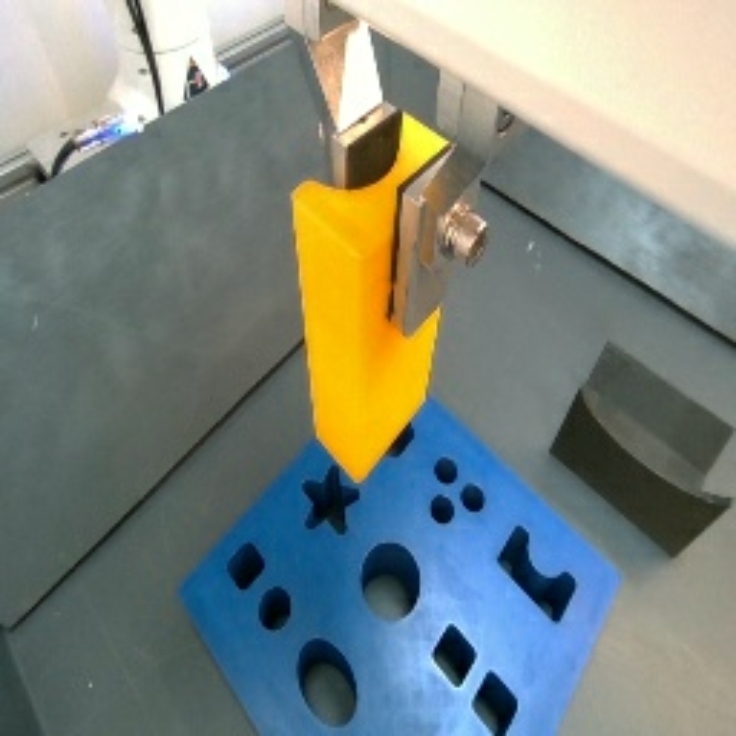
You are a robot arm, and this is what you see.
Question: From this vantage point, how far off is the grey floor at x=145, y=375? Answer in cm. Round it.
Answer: 47 cm

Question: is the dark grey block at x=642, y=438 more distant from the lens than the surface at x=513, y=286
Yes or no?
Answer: no

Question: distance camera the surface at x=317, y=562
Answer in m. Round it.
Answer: 0.33 m

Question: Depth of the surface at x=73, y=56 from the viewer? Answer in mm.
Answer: 761 mm

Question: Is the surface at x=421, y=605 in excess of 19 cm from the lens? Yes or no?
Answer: yes

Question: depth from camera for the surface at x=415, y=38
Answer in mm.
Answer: 80 mm

